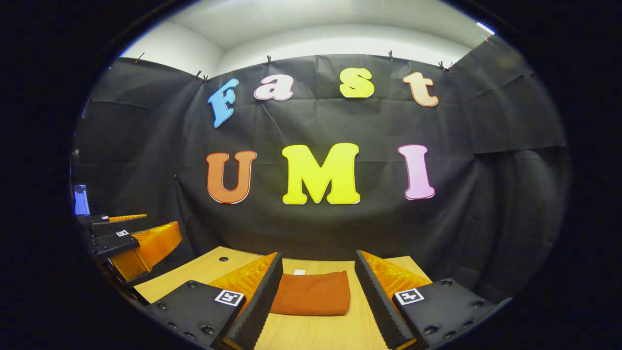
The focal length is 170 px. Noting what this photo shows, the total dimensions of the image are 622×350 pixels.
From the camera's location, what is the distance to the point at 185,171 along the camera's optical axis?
803 mm

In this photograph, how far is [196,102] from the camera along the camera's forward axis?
79.0 cm

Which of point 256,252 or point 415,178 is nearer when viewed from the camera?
point 415,178

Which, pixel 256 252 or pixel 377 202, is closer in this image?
pixel 377 202

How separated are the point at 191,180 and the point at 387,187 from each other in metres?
1.052

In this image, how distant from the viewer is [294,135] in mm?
794

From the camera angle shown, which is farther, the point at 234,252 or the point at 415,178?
the point at 234,252

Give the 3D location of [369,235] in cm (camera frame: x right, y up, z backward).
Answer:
(28.1, -32.9, -73.1)

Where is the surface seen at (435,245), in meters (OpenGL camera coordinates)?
(0.701, -0.448, -0.683)

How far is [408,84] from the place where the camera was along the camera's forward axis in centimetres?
73.9

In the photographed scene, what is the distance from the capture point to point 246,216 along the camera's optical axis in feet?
2.614

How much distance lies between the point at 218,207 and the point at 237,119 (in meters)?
0.545

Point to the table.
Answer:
(318, 339)

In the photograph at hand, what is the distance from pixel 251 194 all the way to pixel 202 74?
1034 millimetres

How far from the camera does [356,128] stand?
2.514 ft

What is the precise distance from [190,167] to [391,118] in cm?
115.6

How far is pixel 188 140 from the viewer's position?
2.616ft

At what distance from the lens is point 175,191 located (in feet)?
2.580
